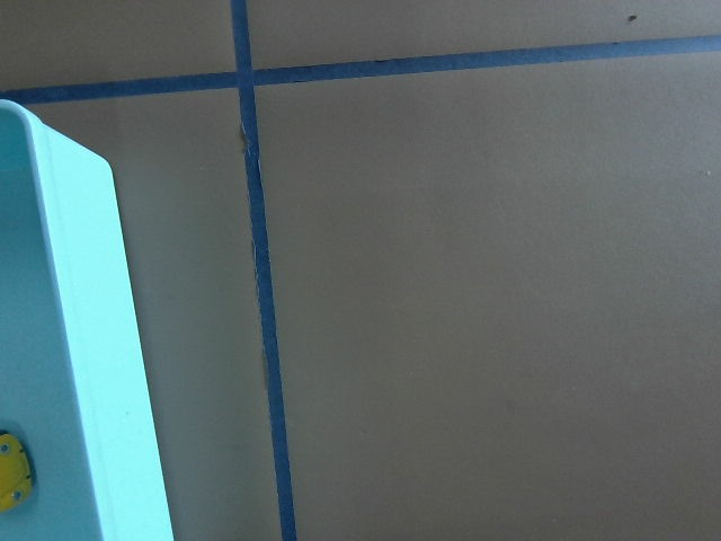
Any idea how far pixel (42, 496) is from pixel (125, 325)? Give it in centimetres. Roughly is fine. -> About 14 cm
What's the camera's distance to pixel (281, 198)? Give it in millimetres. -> About 344 mm
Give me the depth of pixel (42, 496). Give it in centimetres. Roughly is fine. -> About 34 cm
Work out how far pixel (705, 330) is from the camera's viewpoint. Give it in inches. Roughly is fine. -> About 14 in
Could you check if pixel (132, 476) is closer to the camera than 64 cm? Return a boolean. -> True
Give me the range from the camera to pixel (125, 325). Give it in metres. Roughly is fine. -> About 0.32 m
